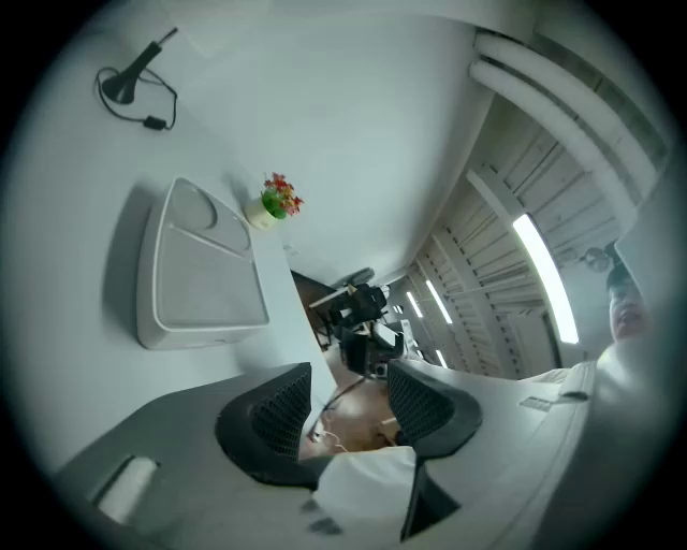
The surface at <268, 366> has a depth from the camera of three hundred sixteen millimetres.
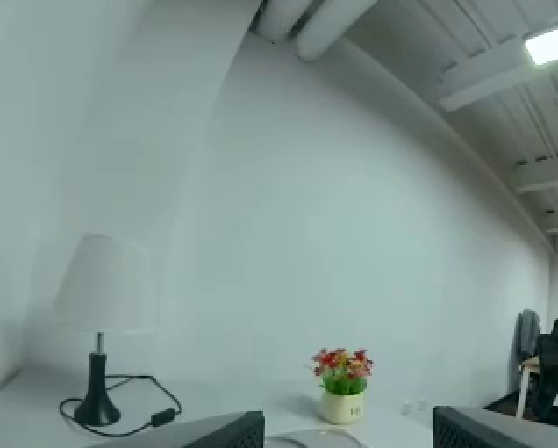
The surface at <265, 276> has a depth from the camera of one thousand one hundred fifty-one millimetres.
